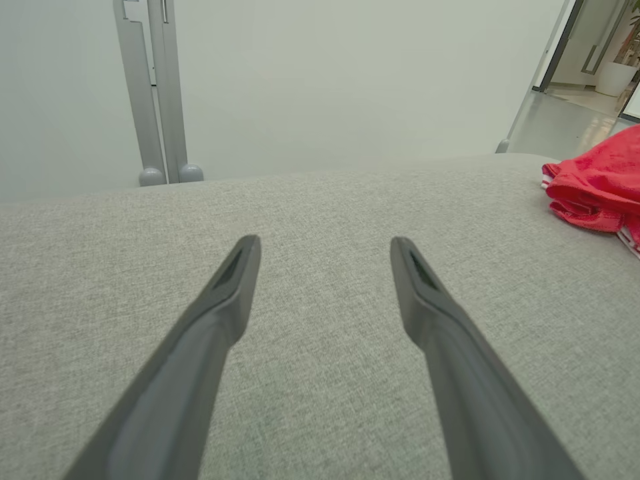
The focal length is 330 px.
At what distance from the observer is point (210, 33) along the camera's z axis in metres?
0.49

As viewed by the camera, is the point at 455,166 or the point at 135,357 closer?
the point at 135,357

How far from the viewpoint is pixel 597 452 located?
13.7 centimetres

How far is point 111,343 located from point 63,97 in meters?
0.49

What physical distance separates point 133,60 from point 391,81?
1.635 feet

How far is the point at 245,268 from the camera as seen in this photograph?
90 mm

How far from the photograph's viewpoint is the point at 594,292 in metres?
0.22

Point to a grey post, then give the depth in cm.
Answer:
(171, 98), 52.3 cm

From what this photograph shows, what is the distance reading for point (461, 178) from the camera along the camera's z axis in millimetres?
374

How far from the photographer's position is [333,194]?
0.984ft

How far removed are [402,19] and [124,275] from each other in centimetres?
69.7

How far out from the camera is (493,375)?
0.205ft

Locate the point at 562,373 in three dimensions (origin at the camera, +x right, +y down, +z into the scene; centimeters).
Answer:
(12.4, 6.8, 16.6)

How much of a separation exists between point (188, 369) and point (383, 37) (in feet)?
2.38

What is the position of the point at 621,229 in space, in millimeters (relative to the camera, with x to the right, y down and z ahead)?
(271, -9, 286)

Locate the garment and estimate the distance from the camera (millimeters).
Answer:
(635, 180), 292 millimeters

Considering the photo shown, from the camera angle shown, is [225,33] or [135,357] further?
[225,33]

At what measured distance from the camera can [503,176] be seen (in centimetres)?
39.7

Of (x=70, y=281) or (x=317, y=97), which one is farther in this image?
(x=317, y=97)
